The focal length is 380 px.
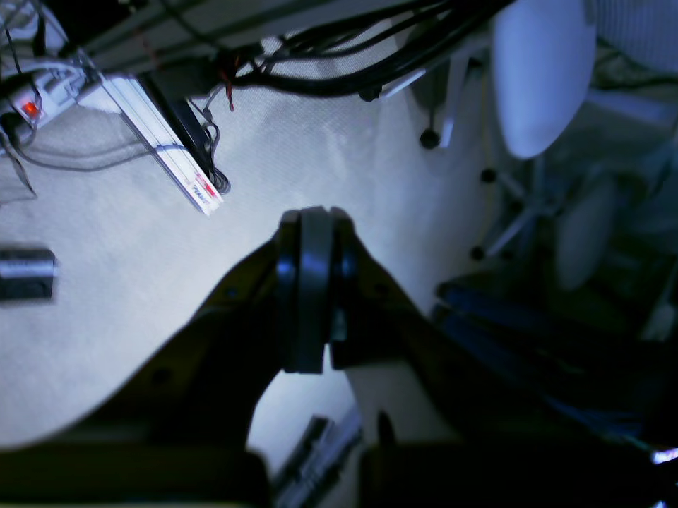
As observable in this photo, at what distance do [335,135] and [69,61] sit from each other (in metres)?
0.767

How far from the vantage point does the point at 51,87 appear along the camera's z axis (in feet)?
2.212

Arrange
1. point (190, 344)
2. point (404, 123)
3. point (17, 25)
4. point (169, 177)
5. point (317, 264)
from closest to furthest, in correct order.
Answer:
point (190, 344) → point (317, 264) → point (17, 25) → point (169, 177) → point (404, 123)

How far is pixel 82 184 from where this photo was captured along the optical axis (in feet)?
2.568

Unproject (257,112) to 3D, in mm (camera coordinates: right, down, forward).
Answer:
(-238, -406, 1078)

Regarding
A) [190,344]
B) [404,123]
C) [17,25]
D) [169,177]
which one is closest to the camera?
[190,344]

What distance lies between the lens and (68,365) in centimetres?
87.2

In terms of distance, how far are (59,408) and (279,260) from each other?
110.9cm

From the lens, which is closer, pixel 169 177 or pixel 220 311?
pixel 220 311

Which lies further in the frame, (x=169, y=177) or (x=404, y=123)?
(x=404, y=123)

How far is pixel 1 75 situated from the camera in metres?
0.637

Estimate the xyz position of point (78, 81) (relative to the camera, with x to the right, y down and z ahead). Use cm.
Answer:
(-50.4, -33.4, 69.8)

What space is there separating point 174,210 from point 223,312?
0.958 metres

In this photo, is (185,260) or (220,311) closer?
(220,311)

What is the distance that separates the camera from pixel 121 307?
0.918 metres

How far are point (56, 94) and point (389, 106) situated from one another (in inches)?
39.65

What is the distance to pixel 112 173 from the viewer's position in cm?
81.7

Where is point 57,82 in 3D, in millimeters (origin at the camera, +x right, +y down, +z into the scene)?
(-531, -323, 677)

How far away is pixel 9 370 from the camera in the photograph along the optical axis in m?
0.785

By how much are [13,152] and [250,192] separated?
0.564m

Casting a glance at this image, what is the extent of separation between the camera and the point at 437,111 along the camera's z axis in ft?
5.080

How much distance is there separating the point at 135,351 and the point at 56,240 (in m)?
0.358

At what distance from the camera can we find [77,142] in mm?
751
